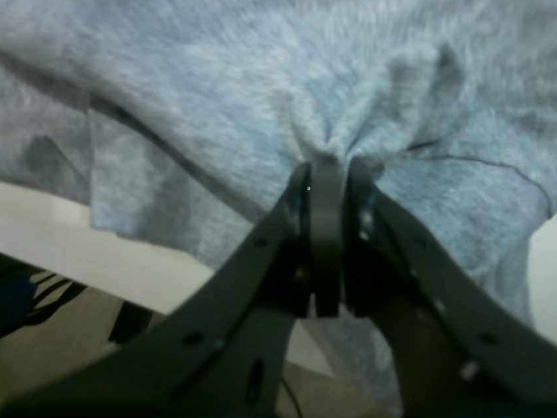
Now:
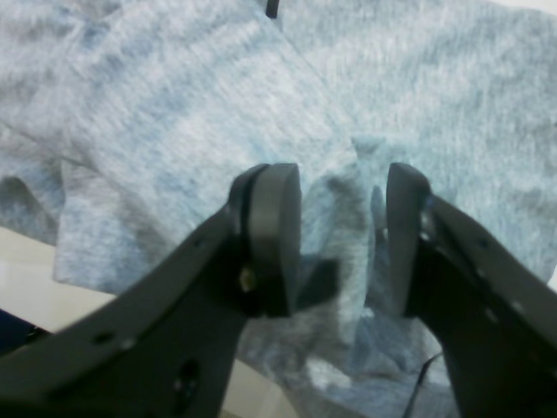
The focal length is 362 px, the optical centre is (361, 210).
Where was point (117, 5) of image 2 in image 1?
out of view
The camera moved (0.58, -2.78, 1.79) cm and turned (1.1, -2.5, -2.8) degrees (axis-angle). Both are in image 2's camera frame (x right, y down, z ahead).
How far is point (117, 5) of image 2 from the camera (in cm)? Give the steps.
Same point in image 1: out of view, so can't triangulate
Estimated depth ≈ 14.3 cm
